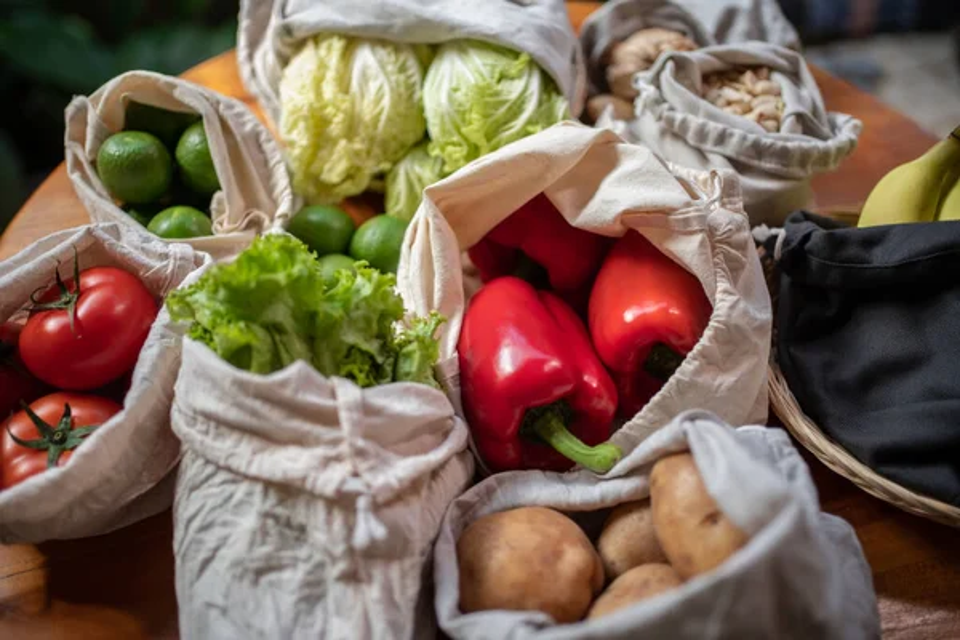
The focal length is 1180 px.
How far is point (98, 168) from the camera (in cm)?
77.2
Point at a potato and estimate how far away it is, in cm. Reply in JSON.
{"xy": [528, 564], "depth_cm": 55.5}
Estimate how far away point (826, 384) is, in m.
0.678
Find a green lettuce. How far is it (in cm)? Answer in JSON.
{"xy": [308, 317], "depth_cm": 58.0}
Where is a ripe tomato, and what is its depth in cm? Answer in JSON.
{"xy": [88, 328], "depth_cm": 62.2}
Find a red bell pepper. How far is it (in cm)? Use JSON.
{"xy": [533, 383], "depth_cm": 63.6}
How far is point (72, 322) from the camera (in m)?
0.616
